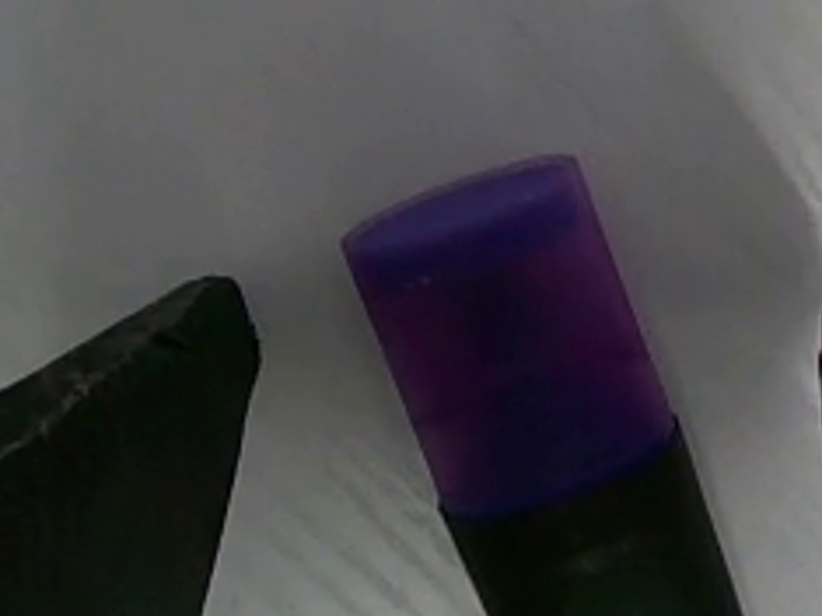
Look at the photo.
The span of the purple cap from edge to edge is 2.5 cm.
The purple cap is at a depth of 13.6 cm.
